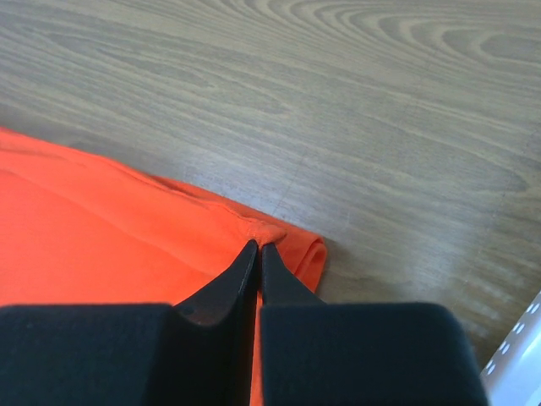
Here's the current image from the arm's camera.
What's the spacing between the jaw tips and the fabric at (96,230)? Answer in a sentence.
Right now, the fabric at (96,230) is 18.4 centimetres from the gripper tips.
